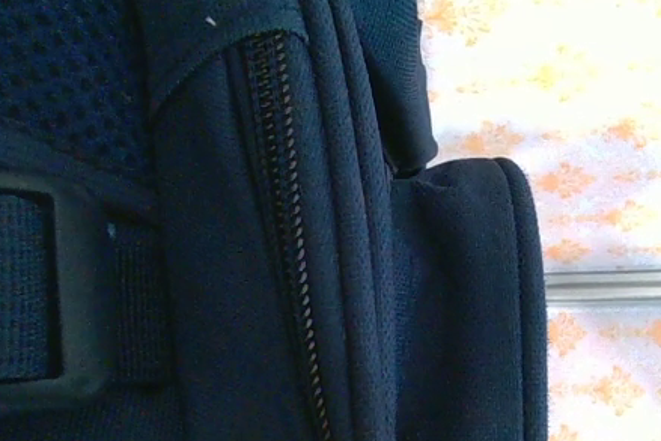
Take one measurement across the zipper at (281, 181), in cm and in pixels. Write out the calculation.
Real size ~ 6.0 cm
Edge pixels: (263, 34), (313, 422)
Size in pixels = sqrt((313 - 263)**2 + (422 - 34)**2) = 391 px
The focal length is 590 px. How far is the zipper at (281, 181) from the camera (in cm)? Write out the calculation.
Distance from the camera = focal length * real size / size in pixels = 590 * 6.0 / 391 = 9.1 cm
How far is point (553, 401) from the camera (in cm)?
72.0
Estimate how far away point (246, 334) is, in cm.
10.2
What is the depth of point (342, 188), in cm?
8.6
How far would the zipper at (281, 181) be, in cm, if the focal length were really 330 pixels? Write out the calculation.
Distance from the camera = focal length * real size / size in pixels = 330 * 6.0 / 391 = 5.1 cm
